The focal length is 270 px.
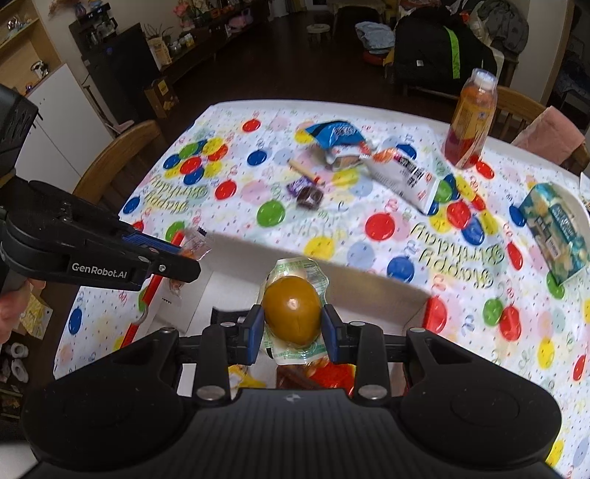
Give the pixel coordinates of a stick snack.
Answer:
(304, 171)

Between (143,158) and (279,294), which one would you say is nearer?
(279,294)

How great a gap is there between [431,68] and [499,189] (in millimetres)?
1485

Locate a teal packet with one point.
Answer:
[556,224]

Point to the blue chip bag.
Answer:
(333,134)

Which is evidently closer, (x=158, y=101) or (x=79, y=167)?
(x=79, y=167)

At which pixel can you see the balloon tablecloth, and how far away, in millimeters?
(380,224), 391 millimeters

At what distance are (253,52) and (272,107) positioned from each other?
265.0cm

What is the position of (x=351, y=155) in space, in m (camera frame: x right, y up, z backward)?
(0.098, 0.148, -0.429)

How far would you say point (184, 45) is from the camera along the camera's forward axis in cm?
216.0

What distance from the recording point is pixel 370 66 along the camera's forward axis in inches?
78.40

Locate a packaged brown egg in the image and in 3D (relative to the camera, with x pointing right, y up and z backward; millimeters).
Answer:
(291,310), at (0, -33, -141)

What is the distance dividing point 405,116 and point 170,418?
2.064 feet

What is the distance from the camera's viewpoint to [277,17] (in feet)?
10.804

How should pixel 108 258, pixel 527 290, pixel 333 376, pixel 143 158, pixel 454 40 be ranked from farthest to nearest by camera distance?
1. pixel 454 40
2. pixel 143 158
3. pixel 527 290
4. pixel 333 376
5. pixel 108 258

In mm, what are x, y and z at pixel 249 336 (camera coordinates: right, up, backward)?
(-16, -35, -101)

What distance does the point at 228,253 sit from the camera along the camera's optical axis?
0.313 m

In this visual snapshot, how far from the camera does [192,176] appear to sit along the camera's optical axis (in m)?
0.500

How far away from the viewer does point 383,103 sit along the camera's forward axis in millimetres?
1672

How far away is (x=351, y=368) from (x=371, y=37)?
2608 mm

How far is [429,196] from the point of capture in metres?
0.383

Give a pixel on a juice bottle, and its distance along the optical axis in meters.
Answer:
(472,118), 0.333 meters

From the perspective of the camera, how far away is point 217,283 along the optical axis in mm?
379
